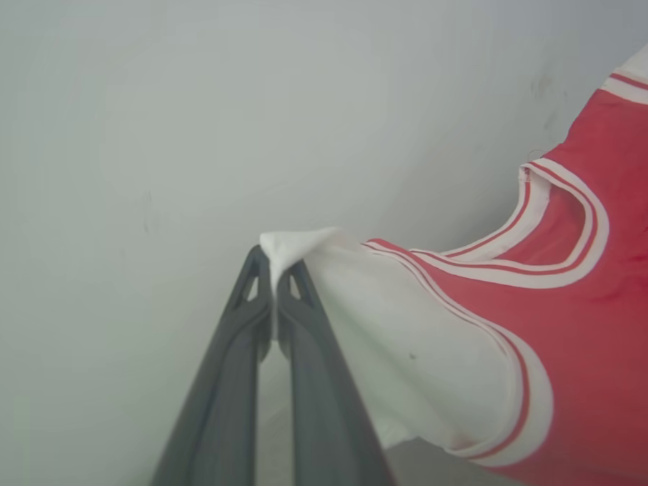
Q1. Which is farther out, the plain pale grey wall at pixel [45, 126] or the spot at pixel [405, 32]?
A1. the spot at pixel [405, 32]

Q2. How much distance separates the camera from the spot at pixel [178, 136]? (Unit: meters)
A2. 0.367 metres

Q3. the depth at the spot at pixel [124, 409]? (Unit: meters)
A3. 0.457 metres

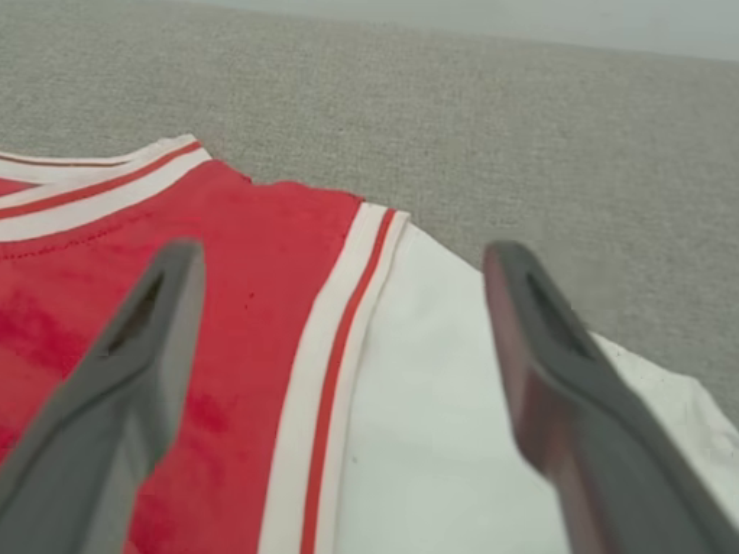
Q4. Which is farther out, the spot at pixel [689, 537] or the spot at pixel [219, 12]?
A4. the spot at pixel [219, 12]

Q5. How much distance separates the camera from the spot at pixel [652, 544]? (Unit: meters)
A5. 0.069 metres

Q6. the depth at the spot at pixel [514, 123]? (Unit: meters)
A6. 0.306 metres

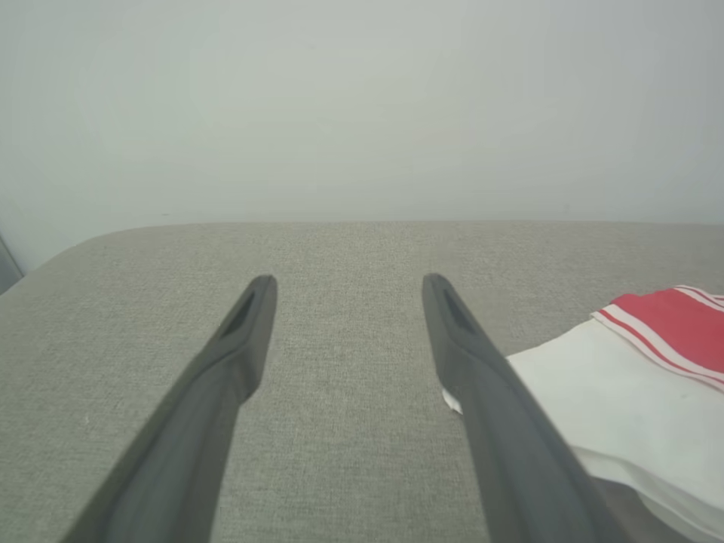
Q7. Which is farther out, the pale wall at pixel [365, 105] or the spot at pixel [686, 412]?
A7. the pale wall at pixel [365, 105]

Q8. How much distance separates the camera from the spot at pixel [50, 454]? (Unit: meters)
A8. 0.188 metres

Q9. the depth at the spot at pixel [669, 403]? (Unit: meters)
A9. 0.178 metres

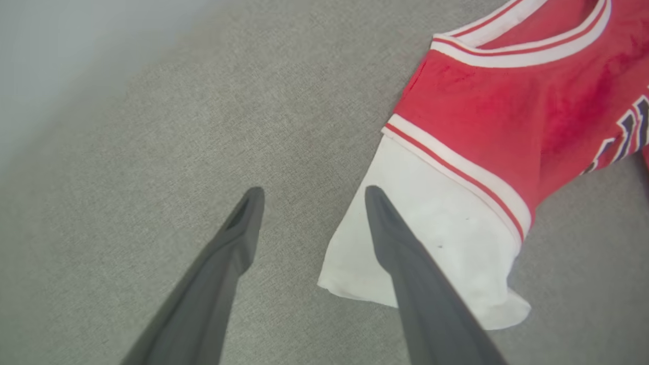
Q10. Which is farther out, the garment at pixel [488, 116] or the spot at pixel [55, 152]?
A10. the spot at pixel [55, 152]

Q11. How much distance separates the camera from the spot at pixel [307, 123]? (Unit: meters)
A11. 0.210 metres

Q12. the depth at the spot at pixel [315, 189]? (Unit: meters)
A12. 0.201 metres

